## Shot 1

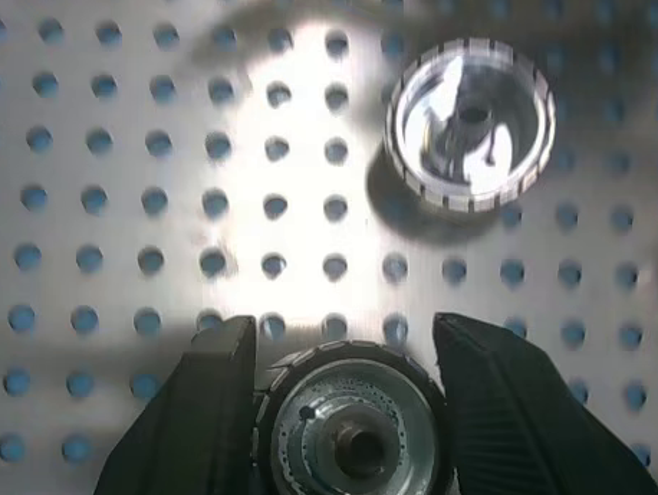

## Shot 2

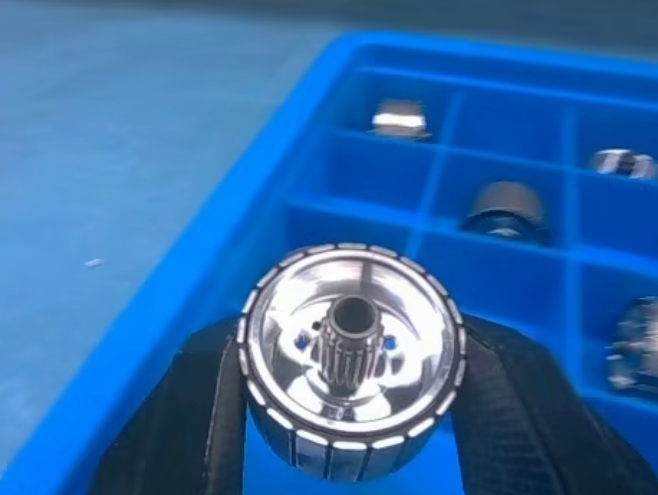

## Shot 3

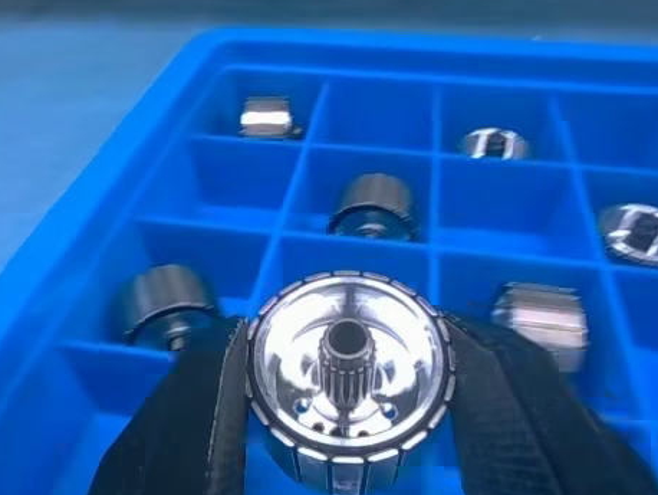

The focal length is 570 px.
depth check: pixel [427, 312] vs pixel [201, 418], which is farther Pixel [427, 312]
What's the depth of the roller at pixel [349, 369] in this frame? 9.2 cm
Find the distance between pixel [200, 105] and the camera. 24.5 cm
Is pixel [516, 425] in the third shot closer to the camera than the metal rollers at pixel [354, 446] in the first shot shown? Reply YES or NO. YES
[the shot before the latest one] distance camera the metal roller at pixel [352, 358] 8.8 cm
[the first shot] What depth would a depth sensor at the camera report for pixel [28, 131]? 15.1 cm
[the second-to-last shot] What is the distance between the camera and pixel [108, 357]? 13.4 cm
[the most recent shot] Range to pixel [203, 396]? 7.3 cm
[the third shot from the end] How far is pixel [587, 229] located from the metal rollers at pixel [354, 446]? 9.8 cm
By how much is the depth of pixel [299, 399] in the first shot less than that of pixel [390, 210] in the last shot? 11.3 cm
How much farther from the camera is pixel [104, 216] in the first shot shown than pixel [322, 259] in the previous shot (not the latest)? 4.5 cm
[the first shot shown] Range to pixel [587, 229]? 15.9 cm
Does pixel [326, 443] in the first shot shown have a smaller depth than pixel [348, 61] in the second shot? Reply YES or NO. YES
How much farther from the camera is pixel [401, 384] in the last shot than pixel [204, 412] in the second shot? 2.7 cm
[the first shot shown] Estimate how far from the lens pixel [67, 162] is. 15.0 cm
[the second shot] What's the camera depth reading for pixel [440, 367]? 9.0 cm
